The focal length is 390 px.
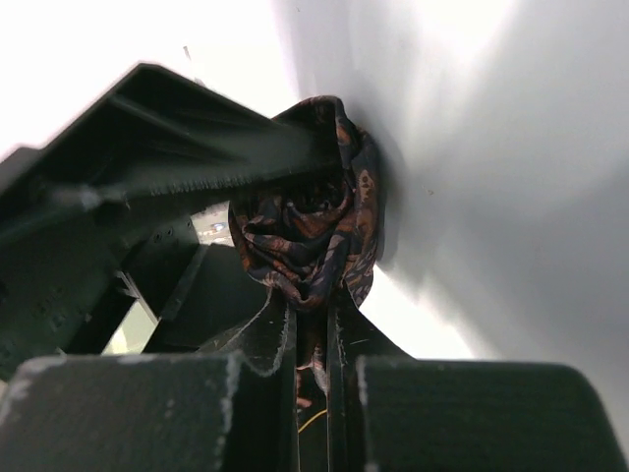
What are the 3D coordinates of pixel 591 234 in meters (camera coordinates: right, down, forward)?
(0.051, 0.000, 0.072)

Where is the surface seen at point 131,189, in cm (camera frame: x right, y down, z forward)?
(-5.5, -1.3, 11.4)

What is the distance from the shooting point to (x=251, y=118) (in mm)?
151

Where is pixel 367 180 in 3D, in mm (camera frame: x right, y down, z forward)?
(17, -19, 133)

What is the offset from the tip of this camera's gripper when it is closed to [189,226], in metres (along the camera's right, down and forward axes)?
(-0.065, -0.021, 0.049)

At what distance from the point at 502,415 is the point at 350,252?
0.325ft

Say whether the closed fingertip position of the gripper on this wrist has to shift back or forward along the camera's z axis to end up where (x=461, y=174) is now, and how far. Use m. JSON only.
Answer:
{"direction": "back", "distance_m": 0.045}

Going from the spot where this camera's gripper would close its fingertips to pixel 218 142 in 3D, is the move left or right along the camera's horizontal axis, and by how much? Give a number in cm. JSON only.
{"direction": "left", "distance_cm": 3.5}

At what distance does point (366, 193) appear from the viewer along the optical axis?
132 millimetres

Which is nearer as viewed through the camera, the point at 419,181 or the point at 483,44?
the point at 483,44

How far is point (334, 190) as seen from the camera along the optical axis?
14.8 centimetres

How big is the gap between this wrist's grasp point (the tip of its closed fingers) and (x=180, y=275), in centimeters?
8.6

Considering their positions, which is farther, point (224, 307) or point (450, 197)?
point (224, 307)

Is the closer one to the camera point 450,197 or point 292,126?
point 450,197

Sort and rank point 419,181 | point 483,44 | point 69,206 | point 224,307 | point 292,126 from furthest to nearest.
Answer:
point 224,307 → point 292,126 → point 419,181 → point 69,206 → point 483,44

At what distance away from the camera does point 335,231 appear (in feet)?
0.44

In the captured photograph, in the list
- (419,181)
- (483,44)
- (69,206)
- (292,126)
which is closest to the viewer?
(483,44)

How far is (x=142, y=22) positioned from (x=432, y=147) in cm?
71.1

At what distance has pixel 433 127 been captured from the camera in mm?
108

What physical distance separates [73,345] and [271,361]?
104 millimetres

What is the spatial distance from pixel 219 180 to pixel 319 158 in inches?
1.49

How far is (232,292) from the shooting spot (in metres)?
0.20

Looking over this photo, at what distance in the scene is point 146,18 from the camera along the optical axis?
0.65 meters

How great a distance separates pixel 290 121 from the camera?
15.9 cm

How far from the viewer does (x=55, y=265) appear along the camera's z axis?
10.6cm

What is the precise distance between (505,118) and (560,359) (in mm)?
60

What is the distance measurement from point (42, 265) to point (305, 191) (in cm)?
8.6
